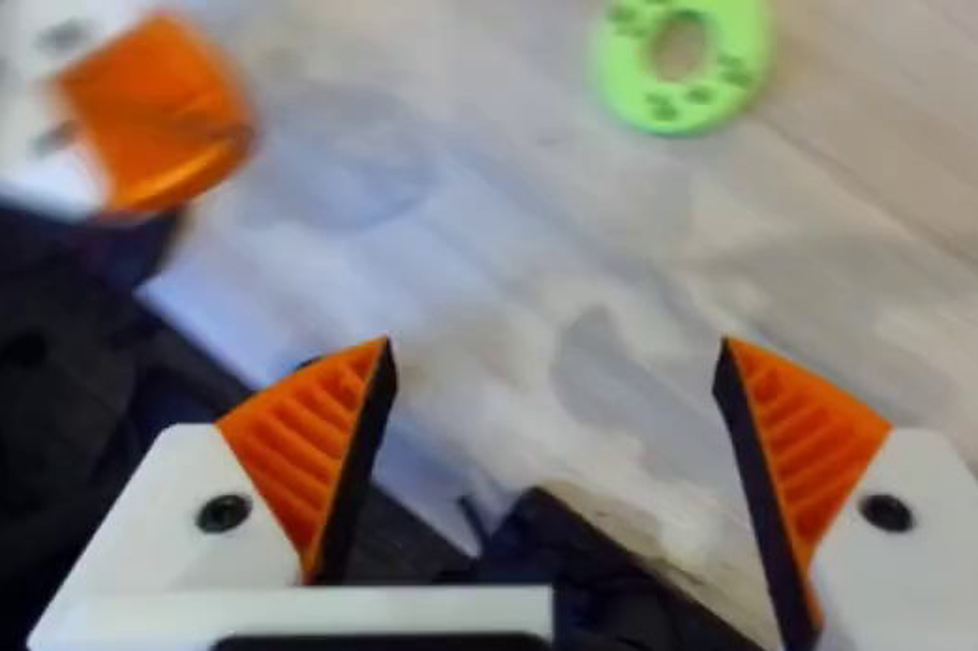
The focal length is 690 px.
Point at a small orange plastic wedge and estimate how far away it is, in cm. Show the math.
Position in the image: (151, 94)
Edges: (112, 42), (198, 192)
Apparent size = √((198 − 112)² + (192 − 42)²) = 173 px
Physical size ≈ 6.3 cm
Depth = focal length × physical size / apparent size = 690 × 6.3 / 173 = 25.1 cm
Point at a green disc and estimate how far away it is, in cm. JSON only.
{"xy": [680, 105], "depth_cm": 36.1}
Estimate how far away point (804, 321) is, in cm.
38.1
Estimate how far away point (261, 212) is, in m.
0.45
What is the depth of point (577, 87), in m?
0.39
